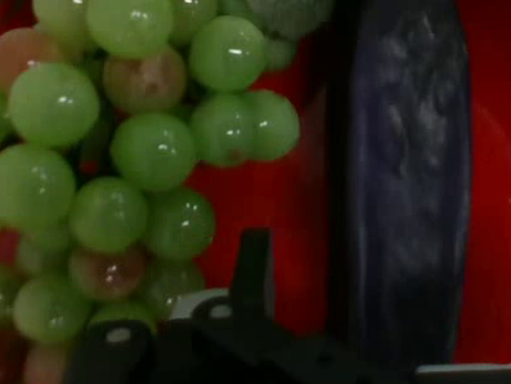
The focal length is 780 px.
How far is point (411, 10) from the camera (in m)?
0.224
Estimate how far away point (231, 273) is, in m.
0.253
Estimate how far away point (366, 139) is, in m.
0.216
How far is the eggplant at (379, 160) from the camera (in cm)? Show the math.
Physical size ≈ 4.1 cm
Opposite edges: (329, 160), (470, 160)
Size in the image = 470 − 329 = 141 px
Depth = focal length × physical size / size in the image = 780 × 4.1 / 141 = 22.7 cm
